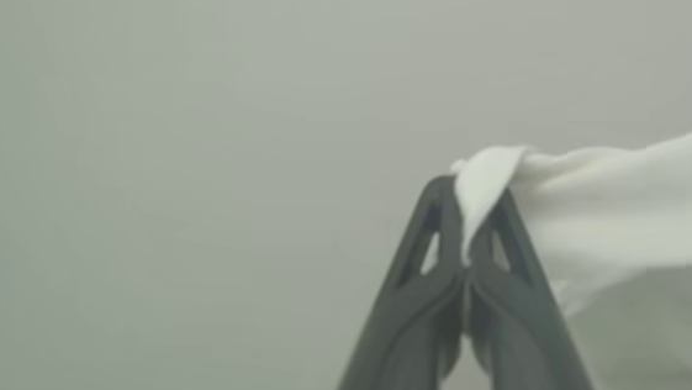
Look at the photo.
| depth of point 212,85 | 55.6 cm. |
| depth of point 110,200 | 58.8 cm. |
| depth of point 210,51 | 55.1 cm. |
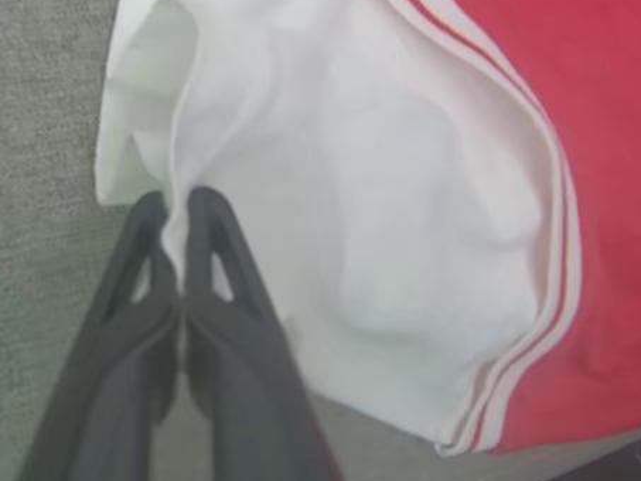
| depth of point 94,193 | 13.8 cm. |
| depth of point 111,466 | 6.4 cm. |
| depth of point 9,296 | 13.2 cm. |
